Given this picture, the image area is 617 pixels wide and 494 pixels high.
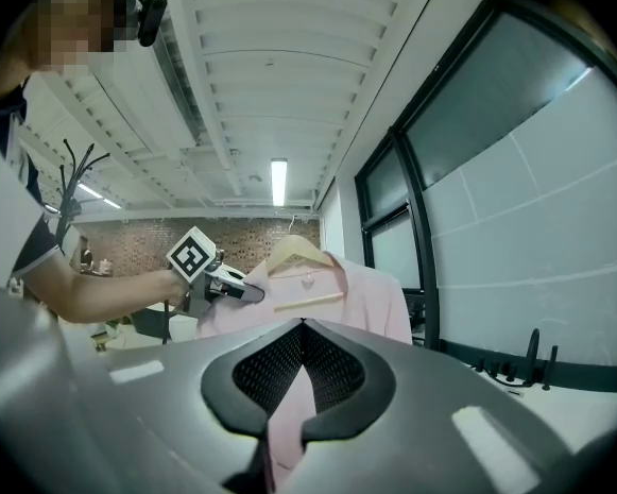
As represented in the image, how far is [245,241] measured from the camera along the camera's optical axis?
10.556 ft

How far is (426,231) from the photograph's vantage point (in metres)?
1.13

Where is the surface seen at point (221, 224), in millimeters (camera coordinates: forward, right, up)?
(3204, -1888, 480)

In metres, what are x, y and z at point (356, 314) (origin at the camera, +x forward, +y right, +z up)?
(0.294, 0.093, -0.133)

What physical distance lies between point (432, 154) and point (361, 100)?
0.89m

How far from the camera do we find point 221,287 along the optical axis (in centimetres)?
27.5

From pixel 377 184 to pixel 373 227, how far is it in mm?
602

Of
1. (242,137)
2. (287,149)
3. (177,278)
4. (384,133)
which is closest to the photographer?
(177,278)

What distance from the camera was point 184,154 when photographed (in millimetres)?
1529

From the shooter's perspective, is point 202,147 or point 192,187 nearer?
point 202,147

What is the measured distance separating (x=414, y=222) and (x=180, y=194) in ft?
14.02

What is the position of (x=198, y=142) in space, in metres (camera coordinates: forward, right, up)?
(1.701, -1.518, 1.430)

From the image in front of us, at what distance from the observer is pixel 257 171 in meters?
2.50

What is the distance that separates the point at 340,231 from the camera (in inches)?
86.71

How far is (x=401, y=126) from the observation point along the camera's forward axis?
130.4 cm

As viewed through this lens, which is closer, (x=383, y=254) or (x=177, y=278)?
(x=177, y=278)

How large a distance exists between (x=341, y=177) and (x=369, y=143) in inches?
27.60

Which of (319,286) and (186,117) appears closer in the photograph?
(319,286)

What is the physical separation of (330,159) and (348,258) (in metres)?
1.51

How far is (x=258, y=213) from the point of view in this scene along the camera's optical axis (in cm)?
331.9

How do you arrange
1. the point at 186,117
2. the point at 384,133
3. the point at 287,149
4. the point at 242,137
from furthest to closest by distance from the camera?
1. the point at 287,149
2. the point at 242,137
3. the point at 384,133
4. the point at 186,117

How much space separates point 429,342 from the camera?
0.97 meters

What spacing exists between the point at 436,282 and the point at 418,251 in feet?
0.93
